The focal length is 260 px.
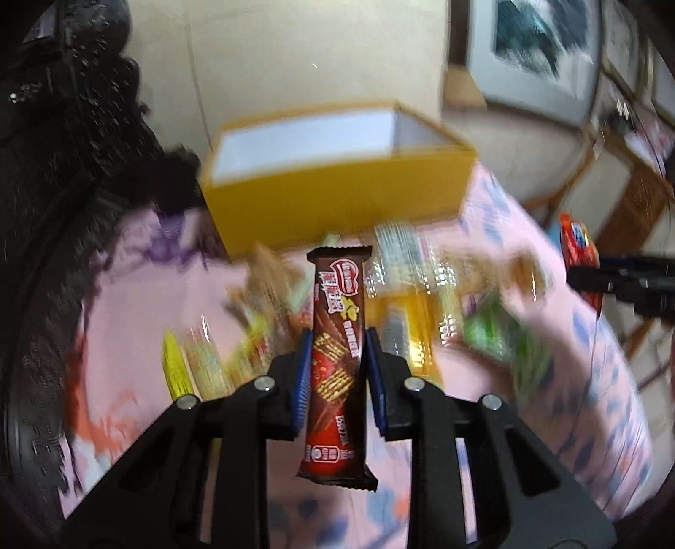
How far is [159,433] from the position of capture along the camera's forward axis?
0.047 metres

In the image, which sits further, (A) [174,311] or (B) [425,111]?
(B) [425,111]

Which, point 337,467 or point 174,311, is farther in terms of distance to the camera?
point 174,311

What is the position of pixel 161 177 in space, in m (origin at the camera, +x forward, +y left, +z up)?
(0.337, 0.288, 0.150)

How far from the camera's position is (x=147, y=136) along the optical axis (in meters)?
0.283

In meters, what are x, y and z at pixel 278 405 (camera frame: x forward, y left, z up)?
(0.070, 0.018, -0.042)

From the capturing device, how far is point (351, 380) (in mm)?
99

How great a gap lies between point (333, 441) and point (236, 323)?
203mm

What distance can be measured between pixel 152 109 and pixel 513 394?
658mm

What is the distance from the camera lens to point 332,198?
0.876ft

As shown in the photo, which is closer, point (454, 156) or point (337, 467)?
point (337, 467)

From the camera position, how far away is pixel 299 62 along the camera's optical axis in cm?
33.5

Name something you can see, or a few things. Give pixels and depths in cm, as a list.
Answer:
- pink tablecloth (139, 313): 26.0 cm
- long brown chocolate wafer bar (336, 338): 11.1 cm
- yellow box (338, 199): 26.9 cm
- tiled wall (295, 51): 31.8 cm

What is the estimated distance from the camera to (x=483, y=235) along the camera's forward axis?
33.7 centimetres

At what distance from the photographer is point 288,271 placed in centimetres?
28.2

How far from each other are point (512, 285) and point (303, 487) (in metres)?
0.316

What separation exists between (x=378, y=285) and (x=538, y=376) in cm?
20.0

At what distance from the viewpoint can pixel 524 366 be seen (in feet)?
0.616
